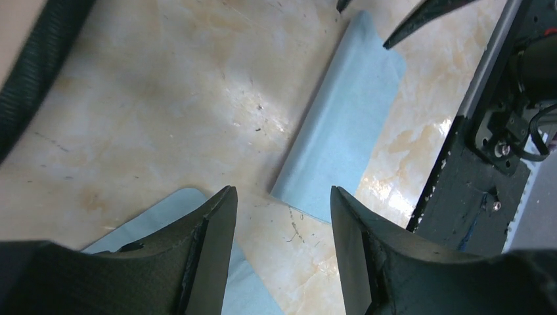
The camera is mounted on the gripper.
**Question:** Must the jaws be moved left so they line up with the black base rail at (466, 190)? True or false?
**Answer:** false

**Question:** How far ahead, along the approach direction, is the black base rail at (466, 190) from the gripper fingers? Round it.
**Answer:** The black base rail at (466, 190): 6 cm.

